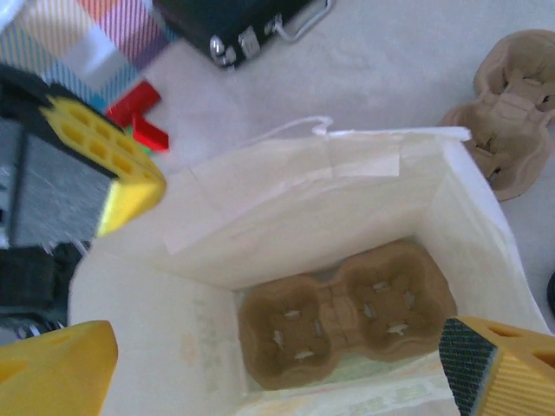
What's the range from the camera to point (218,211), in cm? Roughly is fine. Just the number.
22
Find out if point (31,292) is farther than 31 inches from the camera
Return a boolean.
False
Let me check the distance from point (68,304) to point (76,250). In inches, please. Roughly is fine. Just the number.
4
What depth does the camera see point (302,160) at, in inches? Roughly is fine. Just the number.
7
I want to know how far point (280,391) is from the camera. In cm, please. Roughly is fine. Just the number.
35
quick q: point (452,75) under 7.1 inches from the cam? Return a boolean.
False
